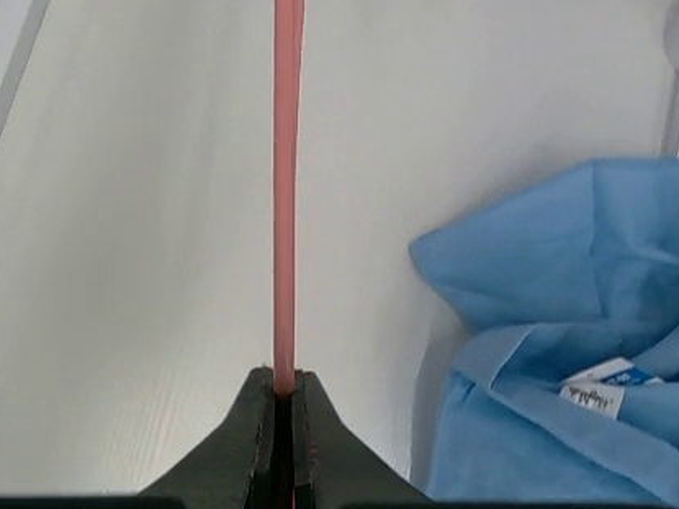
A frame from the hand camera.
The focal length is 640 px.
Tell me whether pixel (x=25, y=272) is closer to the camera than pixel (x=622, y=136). yep
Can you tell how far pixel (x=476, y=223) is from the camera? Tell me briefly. About 45.7 centimeters from the camera.
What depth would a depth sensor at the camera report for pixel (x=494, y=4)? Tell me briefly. Roughly 51.8 centimeters from the viewpoint.
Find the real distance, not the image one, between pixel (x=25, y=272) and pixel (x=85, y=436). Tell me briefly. Just about 12.3 centimeters.
